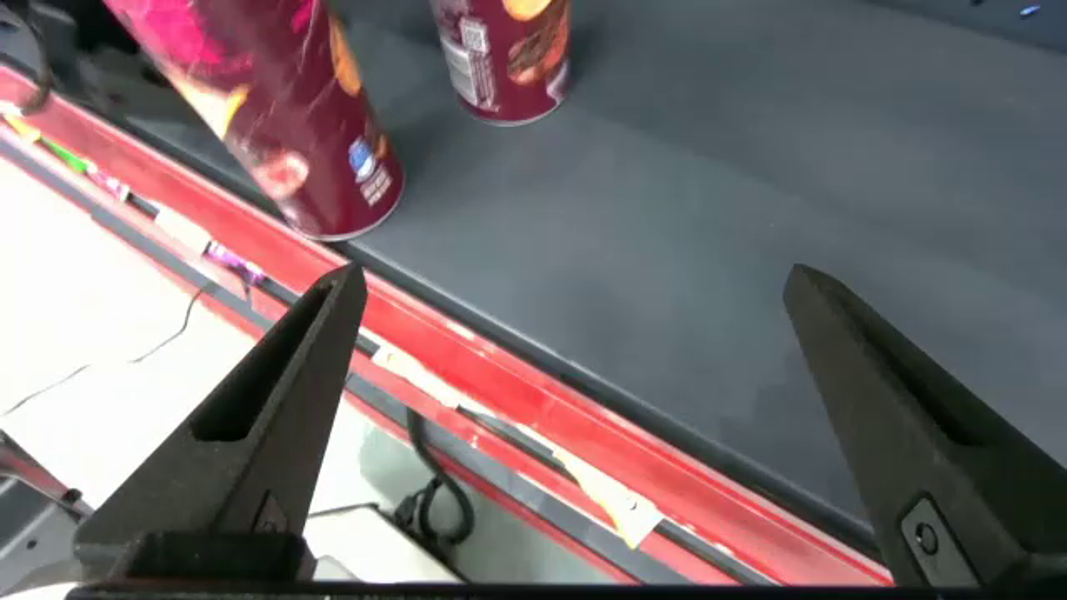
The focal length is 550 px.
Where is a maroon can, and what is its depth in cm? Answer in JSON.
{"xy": [505, 35], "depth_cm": 24.5}
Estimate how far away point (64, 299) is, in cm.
138.2
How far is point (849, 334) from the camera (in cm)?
9.6
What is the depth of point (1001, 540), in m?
0.064
